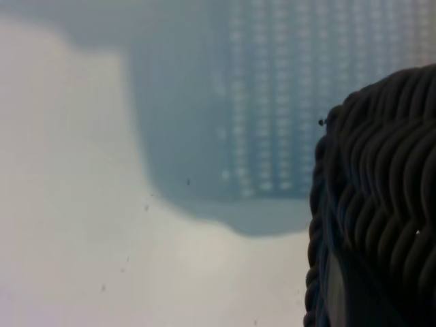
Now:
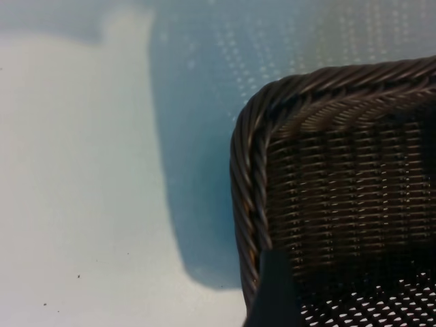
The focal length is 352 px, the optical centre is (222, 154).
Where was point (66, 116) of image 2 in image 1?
out of view
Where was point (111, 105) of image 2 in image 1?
out of view
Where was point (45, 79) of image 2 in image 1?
out of view
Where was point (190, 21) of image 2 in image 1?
out of view
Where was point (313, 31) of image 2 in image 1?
out of view
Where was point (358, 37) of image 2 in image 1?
out of view
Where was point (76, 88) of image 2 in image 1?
out of view
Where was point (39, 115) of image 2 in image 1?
out of view
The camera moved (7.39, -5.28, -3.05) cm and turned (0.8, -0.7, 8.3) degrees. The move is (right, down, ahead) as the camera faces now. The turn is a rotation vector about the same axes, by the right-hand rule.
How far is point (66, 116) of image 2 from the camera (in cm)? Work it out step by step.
In image 1: out of view, so can't triangulate
Depth by eye ≈ 19.4 cm
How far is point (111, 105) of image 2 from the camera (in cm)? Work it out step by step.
In image 1: out of view, so can't triangulate
Depth by eye ≈ 19.8 cm
